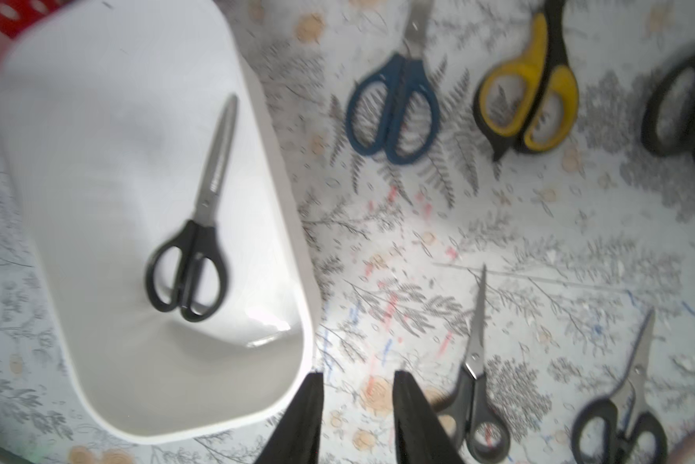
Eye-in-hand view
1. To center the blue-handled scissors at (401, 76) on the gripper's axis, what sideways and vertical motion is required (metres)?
right: 0.030 and up: 0.099
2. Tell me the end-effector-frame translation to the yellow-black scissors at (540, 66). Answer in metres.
right: 0.119, up: 0.103 and forward: 0.141
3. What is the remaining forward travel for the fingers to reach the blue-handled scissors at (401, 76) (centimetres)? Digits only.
15.5
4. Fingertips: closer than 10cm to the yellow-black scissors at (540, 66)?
nope
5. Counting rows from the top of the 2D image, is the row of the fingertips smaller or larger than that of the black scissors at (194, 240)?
larger
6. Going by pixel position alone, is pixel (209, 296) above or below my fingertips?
above
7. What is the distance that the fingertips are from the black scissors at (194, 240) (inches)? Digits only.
7.3
